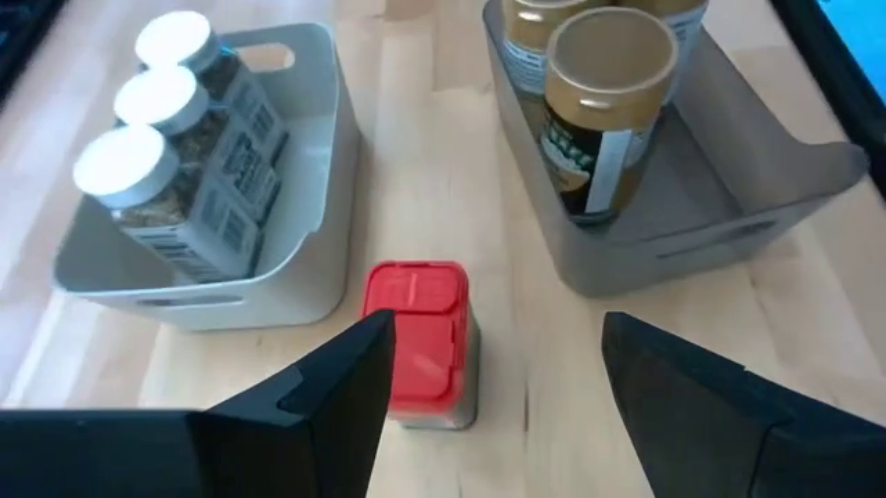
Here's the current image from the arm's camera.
To centre the jar lid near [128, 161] in the frame, would a right or left pan of the camera help?
=> left
If this photo were rotated 180 degrees, which would then sit nearer the bottom edge, the jar lid or the tan-topped cylinder near [613, 43]?
=> the tan-topped cylinder
Turn this photo 90° to the right: does the tan-topped cylinder near [613, 43] end up below or above the jar lid?
=> below
If I poke the tan-topped cylinder near [613, 43] on its right side, will it slide toward the centre of the photo?
=> yes
